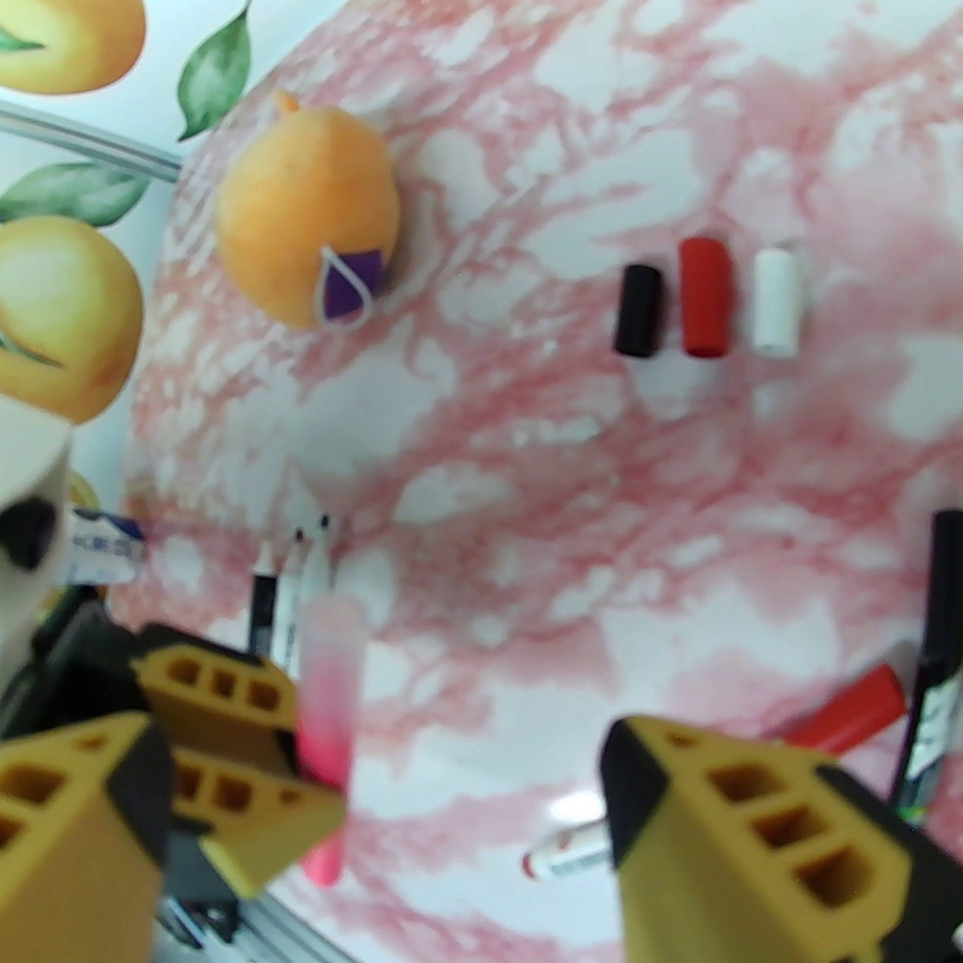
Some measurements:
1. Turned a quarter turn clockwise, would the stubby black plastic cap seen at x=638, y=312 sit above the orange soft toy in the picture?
No
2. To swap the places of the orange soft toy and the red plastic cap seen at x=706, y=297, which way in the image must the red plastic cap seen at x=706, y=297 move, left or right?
Left
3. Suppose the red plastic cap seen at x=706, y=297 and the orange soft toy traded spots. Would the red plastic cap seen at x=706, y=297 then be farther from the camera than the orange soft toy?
Yes
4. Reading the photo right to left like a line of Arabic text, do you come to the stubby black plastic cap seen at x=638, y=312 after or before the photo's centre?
Before
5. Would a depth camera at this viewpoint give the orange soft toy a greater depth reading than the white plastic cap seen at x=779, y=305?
Yes
